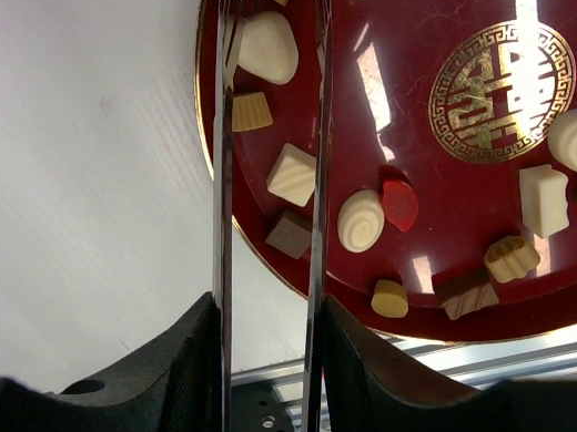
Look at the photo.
> Suppose a robot drags the gold emblem at pixel (x=504, y=84) a little to the right. Relative to the image, is that away from the centre or toward the centre? Answer in JSON.
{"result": "away from the centre"}
> Were the plate at pixel (x=411, y=42) exchanged with an item placed at the very middle of the picture, in which direction, left or right, would the plate at pixel (x=411, y=42) be carried? Answer in JSON.
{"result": "left"}
